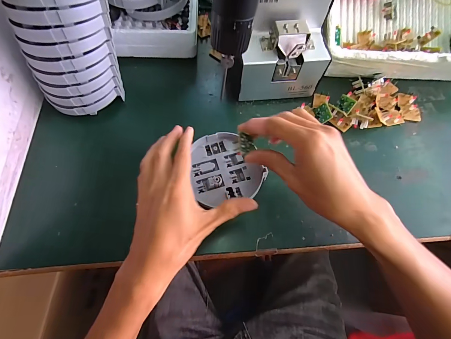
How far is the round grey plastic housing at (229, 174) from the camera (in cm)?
32.7
